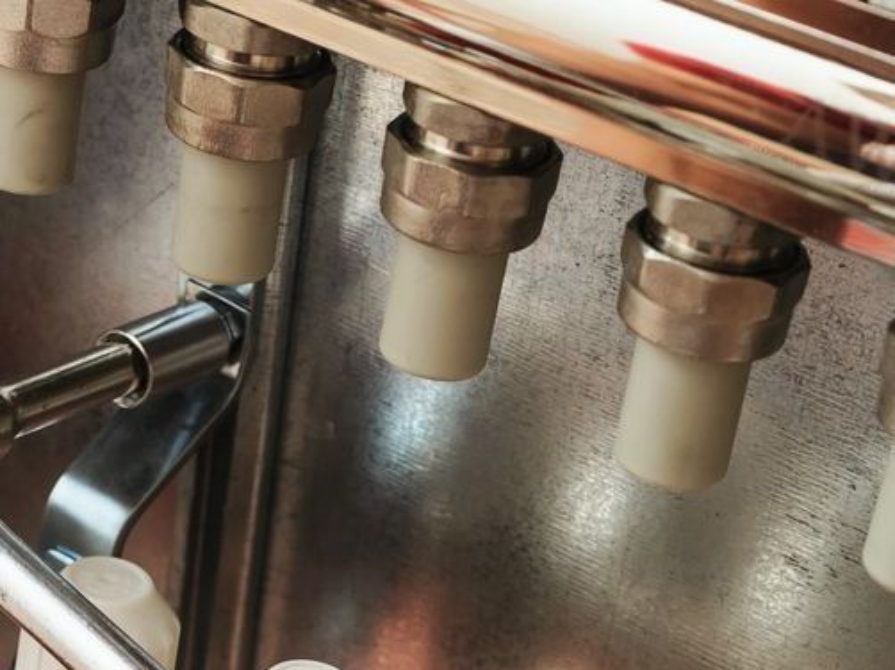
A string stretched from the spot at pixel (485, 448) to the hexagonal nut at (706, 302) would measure twelve centimetres.
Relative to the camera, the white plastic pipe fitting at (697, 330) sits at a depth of sixty centimetres.
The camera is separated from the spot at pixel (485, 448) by seventy-two centimetres.
